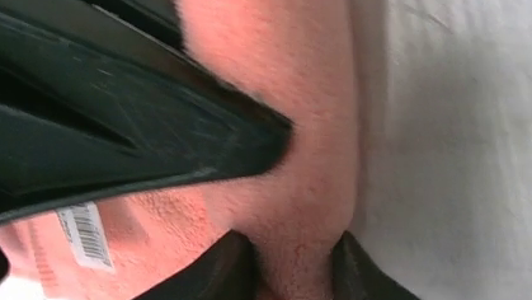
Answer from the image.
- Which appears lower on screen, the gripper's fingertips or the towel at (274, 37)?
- The gripper's fingertips.
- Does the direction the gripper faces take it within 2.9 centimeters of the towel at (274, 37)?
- No.
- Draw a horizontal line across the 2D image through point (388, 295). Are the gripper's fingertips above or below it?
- Above.
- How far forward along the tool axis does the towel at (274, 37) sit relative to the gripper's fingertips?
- About 1.2 centimeters.
